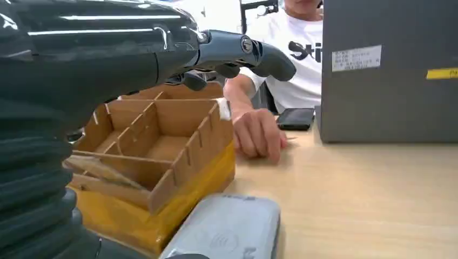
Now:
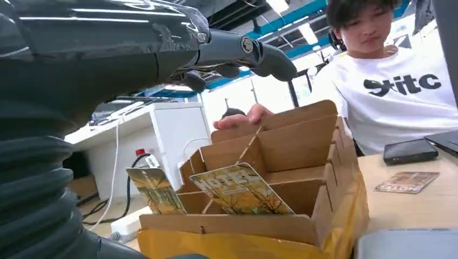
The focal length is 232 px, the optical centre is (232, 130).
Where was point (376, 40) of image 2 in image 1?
[309, 3]
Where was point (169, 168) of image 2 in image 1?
hidden
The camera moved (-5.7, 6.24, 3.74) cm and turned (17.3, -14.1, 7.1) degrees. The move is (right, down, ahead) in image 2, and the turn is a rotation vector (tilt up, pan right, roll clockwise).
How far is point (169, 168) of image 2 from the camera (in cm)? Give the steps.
Same point in image 1: hidden, so can't triangulate
Depth ≈ 54.7 cm
